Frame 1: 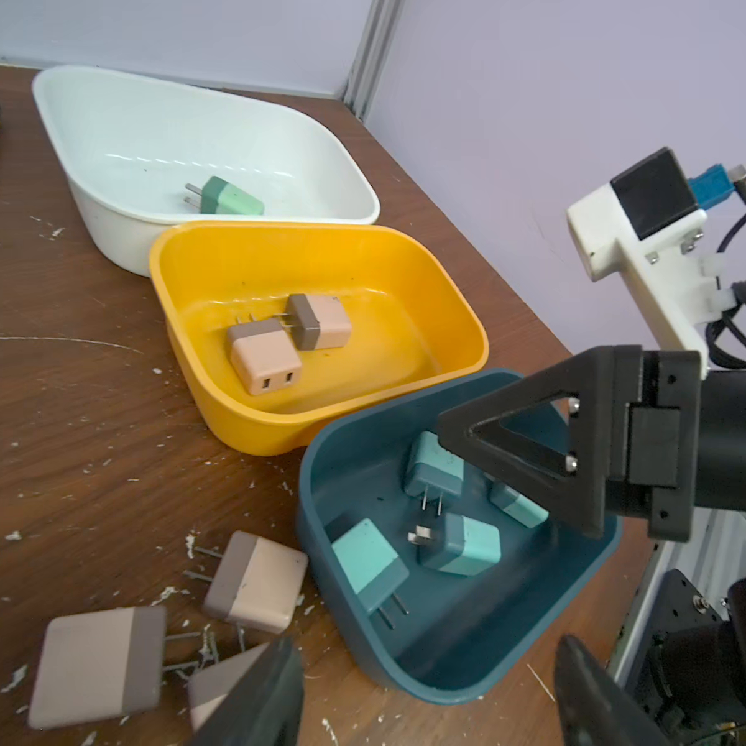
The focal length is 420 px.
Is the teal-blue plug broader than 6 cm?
no
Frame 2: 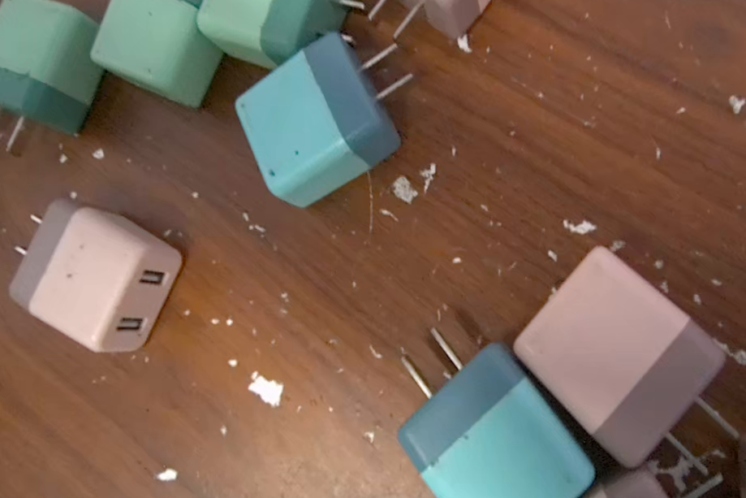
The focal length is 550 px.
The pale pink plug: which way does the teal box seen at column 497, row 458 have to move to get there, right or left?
left
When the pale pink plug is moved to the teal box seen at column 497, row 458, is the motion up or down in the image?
down
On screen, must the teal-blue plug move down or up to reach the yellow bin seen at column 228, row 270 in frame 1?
up
